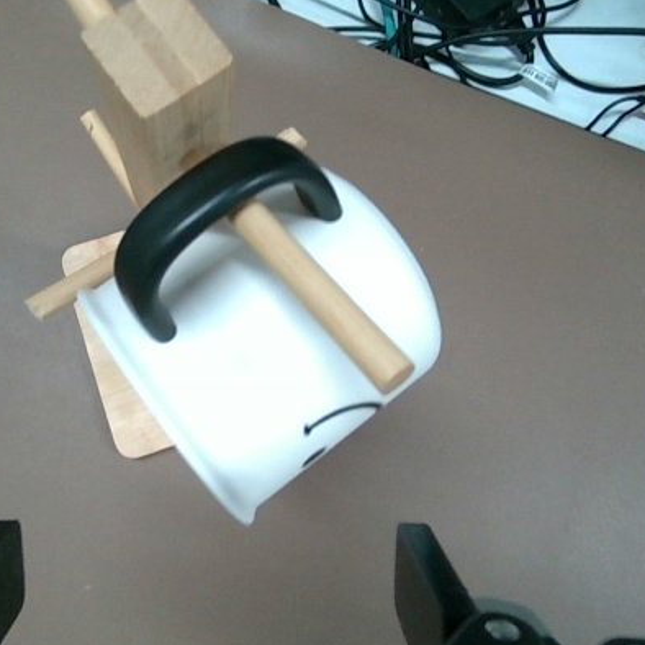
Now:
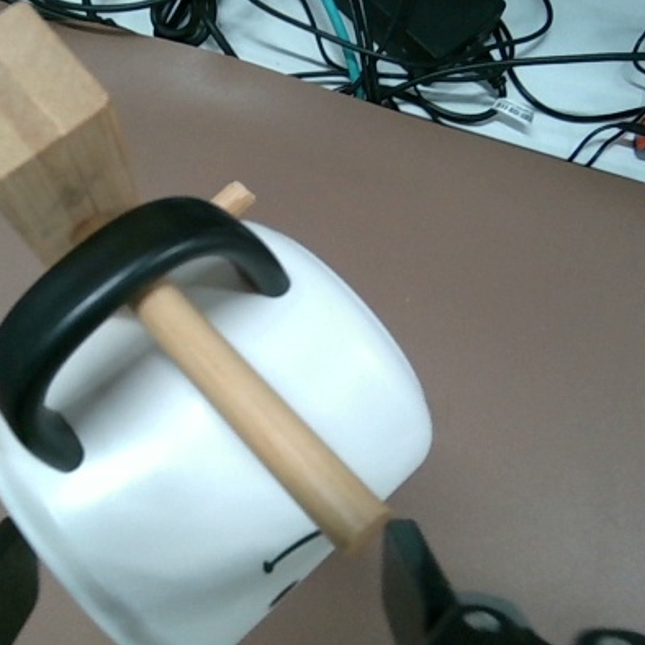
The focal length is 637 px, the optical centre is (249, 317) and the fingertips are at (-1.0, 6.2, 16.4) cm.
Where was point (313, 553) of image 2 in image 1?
[342, 426]
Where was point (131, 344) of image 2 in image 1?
[215, 250]
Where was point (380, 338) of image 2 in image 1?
[410, 261]
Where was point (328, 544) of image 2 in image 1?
[355, 417]
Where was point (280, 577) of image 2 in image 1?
[315, 440]
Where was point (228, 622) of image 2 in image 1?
[272, 472]
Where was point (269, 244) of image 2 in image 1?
[329, 179]
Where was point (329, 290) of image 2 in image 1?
[372, 219]
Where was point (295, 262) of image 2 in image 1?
[346, 195]
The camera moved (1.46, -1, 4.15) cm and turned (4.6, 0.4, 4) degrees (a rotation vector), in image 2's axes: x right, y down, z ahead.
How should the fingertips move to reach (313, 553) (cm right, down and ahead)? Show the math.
In image 1: (342, 426)
Lens distortion: small
With the camera's turn undone = (342, 426) rotated by (-4.6, -0.4, -4) degrees = (348, 473)
Parallax in y = 473 - 553 = -80 px
Pixels from centre = 473 - 317 = 156 px
Depth = (focal length * move down - pixels from centre * move ahead) / parallax = (637 * (-1) - 156 * 4.15) / (-80) = (-637 - 647.4) / (-80) = -1284.4 / (-80) = 16.1 cm
Right of the camera = (x - centre x) * depth / focal length = (313 - 249) * 16.1 / 637 = 1.6 cm
Down from the camera = (y - centre y) * depth / focal length = (553 - 317) * 16.1 / 637 = 6.0 cm
Offset = (right, down, depth) - fingertips = (1.6, 6.0, 16.1) - (-1.0, 6.2, 16.4) = (2.6, -0.2, -0.3) cm
Between the fingers? maybe
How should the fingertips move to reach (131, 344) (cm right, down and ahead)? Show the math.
In image 1: (215, 250)
Lens distortion: small
With the camera's turn undone = (215, 250) rotated by (-4.6, -0.4, -4) degrees = (208, 304)
Parallax in x = 208 - 131 = 77 px
Pixels from centre = 208 - 249 = -41 px
Depth = (focal length * move right - pixels from centre * move ahead) / parallax = (637 * 1.46 - (-41) * 4.15) / 77 = (930.02 - (-170.15)) / 77 = 1100.17 / 77 = 14.3 cm
Right of the camera = (x - centre x) * depth / focal length = (131 - 249) * 14.3 / 637 = -2.6 cm
Down from the camera = (y - centre y) * depth / focal length = (344 - 317) * 14.3 / 637 = 0.6 cm
Offset = (right, down, depth) - fingertips = (-2.6, 0.6, 14.3) - (-1.0, 6.2, 16.4) = (-1.6, -5.6, -2.1) cm
Between the fingers? no
